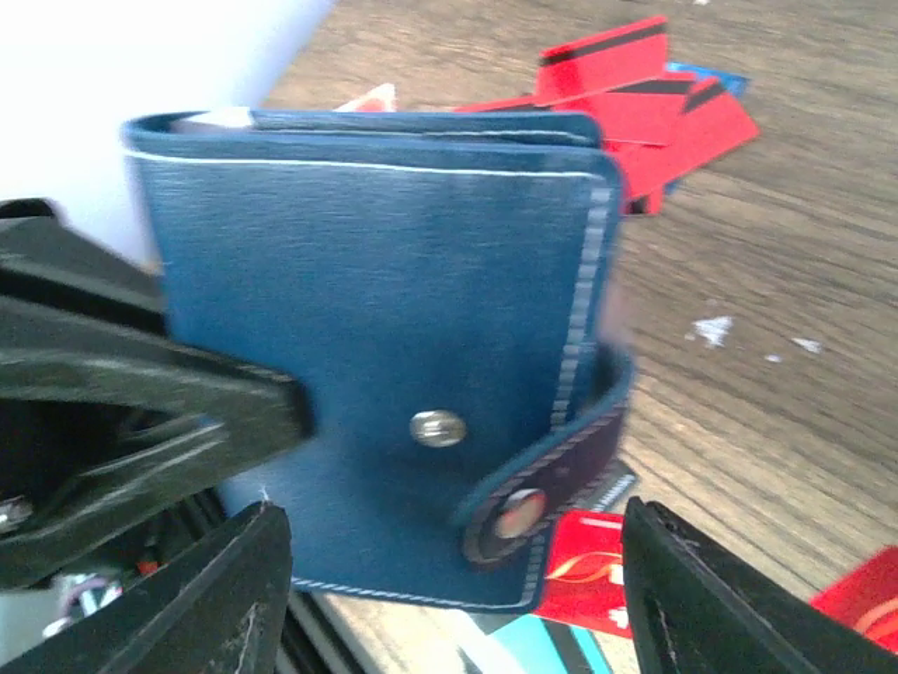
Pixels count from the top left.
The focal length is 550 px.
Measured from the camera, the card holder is 85 millimeters away.
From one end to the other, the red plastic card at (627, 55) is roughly 88 millimeters.
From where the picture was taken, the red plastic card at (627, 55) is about 364 millimeters away.
